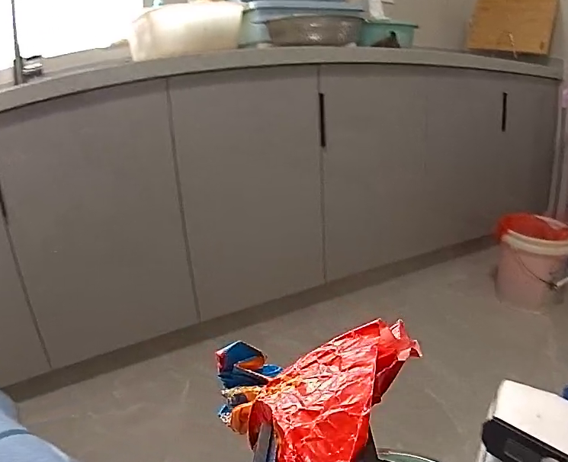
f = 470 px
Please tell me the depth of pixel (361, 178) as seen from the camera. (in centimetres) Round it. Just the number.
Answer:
137
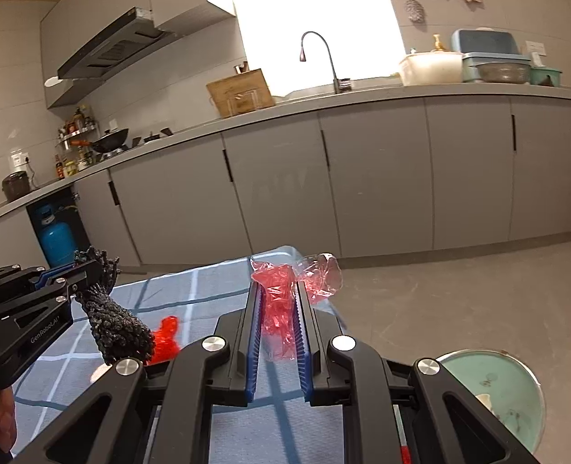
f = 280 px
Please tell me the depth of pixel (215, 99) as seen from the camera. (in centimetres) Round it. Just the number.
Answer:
150
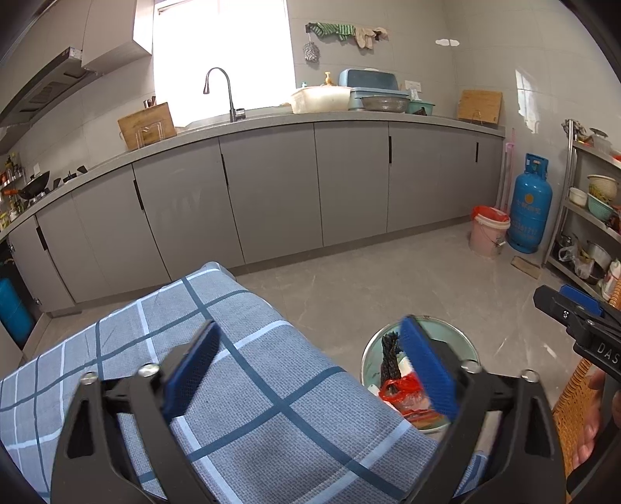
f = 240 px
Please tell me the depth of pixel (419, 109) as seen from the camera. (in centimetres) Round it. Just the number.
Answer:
120
